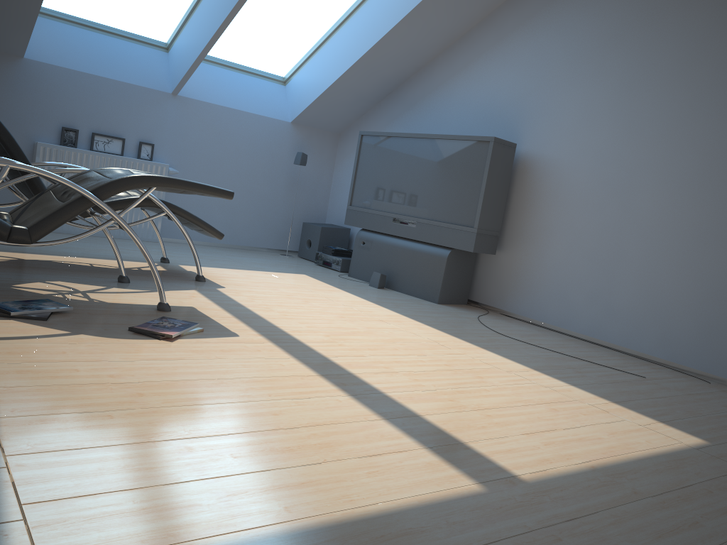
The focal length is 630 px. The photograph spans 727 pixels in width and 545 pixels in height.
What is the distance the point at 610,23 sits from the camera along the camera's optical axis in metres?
4.78

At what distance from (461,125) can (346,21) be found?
1.66m

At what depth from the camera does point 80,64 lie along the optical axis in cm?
584

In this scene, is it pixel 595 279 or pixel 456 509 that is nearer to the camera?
pixel 456 509

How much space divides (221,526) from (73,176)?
2.87 m

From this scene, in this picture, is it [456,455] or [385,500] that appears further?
[456,455]

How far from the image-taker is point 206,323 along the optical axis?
3.27m

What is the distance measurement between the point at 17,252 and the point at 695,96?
4780mm

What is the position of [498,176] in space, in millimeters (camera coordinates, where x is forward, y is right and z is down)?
(5213, 1120, -797)

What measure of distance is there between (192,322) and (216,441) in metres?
1.37

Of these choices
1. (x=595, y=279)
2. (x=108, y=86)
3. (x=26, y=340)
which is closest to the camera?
(x=26, y=340)

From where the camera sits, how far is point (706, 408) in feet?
10.7

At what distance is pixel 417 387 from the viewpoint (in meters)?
2.74

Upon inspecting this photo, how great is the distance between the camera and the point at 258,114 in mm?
6927

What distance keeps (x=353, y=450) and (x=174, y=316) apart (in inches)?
66.6

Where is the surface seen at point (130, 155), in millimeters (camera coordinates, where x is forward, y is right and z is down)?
(6216, -2296, -1160)

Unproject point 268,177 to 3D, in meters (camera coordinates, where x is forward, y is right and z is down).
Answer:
(7.14, -1.08, -1.07)

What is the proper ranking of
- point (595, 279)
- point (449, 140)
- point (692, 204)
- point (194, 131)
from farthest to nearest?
point (194, 131) → point (449, 140) → point (595, 279) → point (692, 204)

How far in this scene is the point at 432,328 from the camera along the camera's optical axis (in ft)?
13.8

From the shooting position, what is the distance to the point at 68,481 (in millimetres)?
1472

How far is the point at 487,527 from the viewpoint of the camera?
1590 millimetres

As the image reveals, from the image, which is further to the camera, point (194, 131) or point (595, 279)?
point (194, 131)

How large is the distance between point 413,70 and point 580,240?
272 cm
